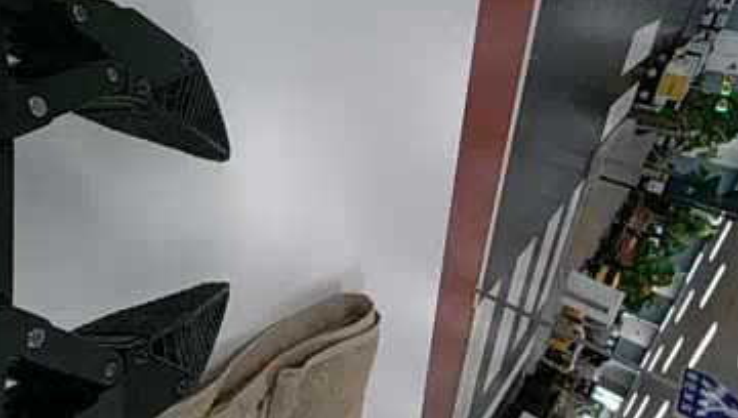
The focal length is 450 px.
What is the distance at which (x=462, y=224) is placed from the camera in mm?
2920

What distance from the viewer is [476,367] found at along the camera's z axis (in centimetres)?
484.4

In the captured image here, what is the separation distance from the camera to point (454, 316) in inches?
137.41

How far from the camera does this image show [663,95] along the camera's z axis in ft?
24.231

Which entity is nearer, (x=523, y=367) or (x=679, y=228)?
(x=523, y=367)

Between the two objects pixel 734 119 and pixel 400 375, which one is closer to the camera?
pixel 400 375

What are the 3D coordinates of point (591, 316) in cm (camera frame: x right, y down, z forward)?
(375.1, 181.8, 726.8)

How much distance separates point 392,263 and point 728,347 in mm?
8545

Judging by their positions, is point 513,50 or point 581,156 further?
point 581,156

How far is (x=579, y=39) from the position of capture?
3674mm

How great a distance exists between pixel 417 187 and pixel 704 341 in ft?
33.879

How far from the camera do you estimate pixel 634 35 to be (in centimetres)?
562.6

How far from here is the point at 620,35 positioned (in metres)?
4.957

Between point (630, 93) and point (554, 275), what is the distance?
323.3 cm

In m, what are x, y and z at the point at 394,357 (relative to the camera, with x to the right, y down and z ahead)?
(0.034, 0.197, 0.582)

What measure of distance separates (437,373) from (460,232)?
4.747 ft

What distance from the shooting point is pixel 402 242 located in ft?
1.581
